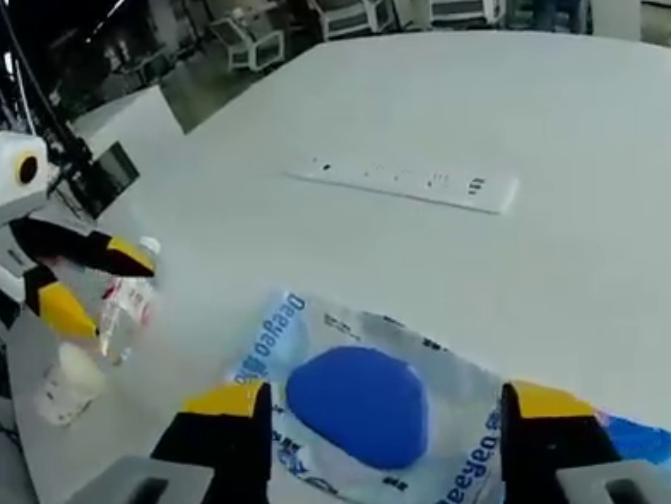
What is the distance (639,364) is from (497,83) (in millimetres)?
475

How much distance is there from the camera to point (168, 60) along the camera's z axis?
4.634m

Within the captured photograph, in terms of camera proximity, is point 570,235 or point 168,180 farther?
point 168,180

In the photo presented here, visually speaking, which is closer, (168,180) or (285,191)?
(285,191)

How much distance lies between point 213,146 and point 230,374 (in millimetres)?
528

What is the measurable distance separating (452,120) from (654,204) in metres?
0.288

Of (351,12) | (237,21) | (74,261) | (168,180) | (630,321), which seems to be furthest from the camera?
(237,21)

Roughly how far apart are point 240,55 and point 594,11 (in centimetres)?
310.7

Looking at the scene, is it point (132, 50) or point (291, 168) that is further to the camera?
point (132, 50)

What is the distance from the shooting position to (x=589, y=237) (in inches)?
10.08

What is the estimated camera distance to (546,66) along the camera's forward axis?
484 mm

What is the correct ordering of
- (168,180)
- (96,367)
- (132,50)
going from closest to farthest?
(96,367) → (168,180) → (132,50)

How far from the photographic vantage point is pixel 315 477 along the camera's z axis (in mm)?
212

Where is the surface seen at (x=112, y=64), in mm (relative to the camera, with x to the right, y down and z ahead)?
(-3451, -2646, 4086)

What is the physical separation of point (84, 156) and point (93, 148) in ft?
4.204

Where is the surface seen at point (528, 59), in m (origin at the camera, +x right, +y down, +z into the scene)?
(0.346, -0.351, 0.522)

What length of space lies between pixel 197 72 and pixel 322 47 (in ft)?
15.067

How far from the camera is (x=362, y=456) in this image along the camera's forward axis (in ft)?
0.676

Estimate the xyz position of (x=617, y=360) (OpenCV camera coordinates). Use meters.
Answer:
(0.189, 0.081, 0.184)

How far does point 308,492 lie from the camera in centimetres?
20.7

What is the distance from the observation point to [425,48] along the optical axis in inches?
27.37

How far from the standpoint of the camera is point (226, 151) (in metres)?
0.630

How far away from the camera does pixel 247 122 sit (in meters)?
0.701
